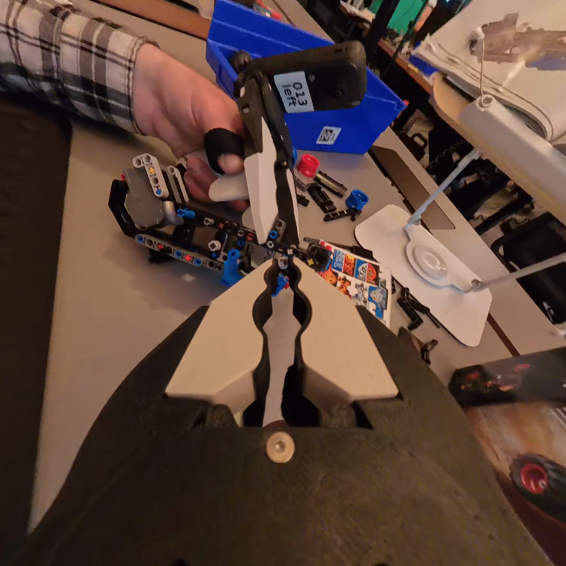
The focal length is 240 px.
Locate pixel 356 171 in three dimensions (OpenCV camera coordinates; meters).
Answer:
(0.142, -0.214, 0.456)

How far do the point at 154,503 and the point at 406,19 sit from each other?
316.1 centimetres

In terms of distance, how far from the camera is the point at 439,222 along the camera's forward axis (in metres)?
0.469

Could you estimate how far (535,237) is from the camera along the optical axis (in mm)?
1043

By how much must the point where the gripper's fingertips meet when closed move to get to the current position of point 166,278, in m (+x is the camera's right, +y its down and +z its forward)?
(-0.106, 0.010, 0.063)

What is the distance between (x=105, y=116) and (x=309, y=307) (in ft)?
0.997

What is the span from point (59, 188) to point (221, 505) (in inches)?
11.30

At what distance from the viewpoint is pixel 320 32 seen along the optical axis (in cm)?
84.5

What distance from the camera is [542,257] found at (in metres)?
1.022

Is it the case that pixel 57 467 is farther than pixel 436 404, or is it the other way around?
pixel 57 467

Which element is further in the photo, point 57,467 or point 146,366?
point 57,467

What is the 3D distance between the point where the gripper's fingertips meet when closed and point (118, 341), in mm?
139

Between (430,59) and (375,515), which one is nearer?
(375,515)

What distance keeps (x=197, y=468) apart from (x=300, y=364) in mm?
38

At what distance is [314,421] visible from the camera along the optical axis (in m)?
0.191

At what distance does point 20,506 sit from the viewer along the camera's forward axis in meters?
0.119

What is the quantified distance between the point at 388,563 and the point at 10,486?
0.598 feet

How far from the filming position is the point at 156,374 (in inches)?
2.68

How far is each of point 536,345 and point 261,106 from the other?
0.505 m

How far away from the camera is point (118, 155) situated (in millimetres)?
267

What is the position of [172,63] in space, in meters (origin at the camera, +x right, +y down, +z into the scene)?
(-0.097, -0.194, 0.210)

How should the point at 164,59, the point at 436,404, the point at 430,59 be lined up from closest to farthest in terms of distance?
1. the point at 436,404
2. the point at 164,59
3. the point at 430,59

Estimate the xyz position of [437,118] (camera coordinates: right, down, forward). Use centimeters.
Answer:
(109.9, -116.9, 169.2)

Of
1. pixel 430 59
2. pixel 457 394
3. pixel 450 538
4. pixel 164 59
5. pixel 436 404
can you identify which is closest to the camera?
pixel 450 538

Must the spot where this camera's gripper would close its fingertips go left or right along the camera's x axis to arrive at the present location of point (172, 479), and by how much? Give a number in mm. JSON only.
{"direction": "left", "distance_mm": 21}

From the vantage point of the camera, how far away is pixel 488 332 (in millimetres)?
343

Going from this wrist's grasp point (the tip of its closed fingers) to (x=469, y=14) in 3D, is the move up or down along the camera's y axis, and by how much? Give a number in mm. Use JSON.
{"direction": "up", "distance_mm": 274}
